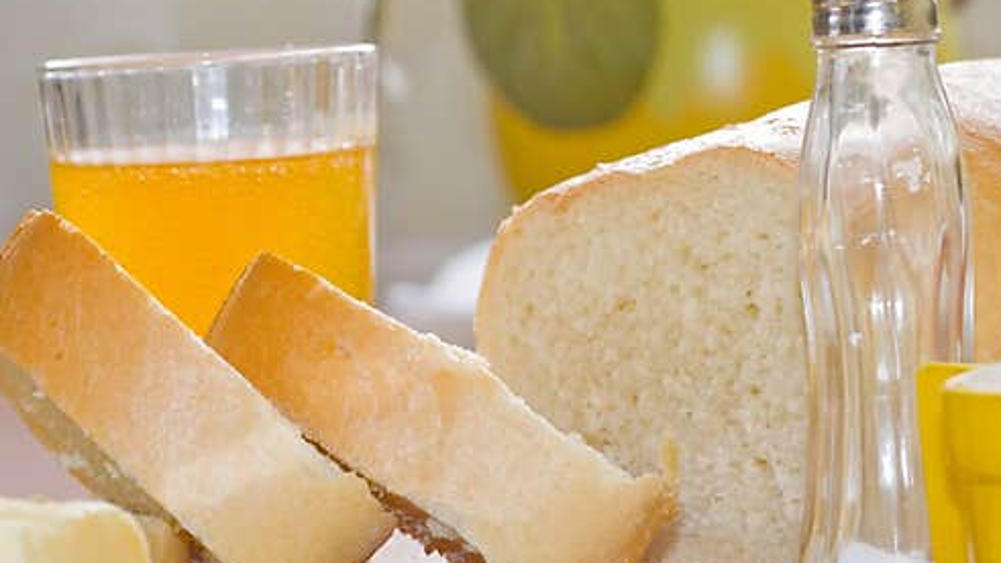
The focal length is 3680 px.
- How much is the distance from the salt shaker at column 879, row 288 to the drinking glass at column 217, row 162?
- About 171mm
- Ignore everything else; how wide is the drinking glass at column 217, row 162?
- About 66mm
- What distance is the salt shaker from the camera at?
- About 638mm
